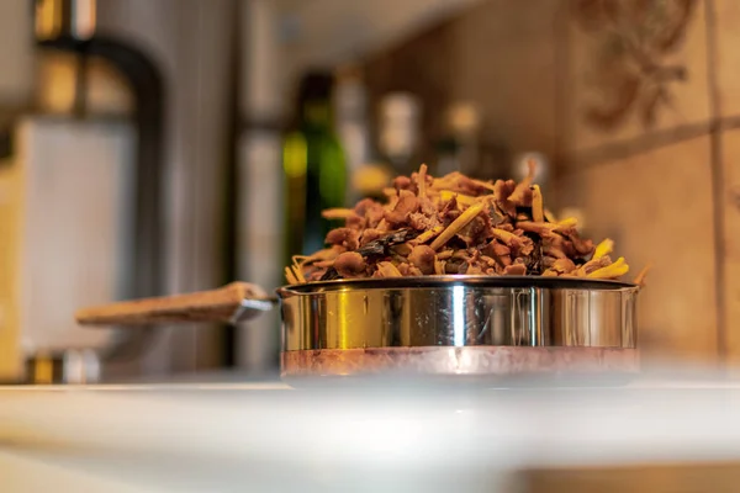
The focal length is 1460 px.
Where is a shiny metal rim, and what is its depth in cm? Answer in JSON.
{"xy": [460, 282], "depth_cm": 73.8}
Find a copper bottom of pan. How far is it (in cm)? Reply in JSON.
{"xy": [461, 364], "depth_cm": 72.8}
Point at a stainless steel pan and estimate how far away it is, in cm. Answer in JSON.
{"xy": [422, 325], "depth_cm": 74.1}
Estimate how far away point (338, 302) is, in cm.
77.4
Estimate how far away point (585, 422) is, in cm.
57.9
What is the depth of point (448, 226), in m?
0.78
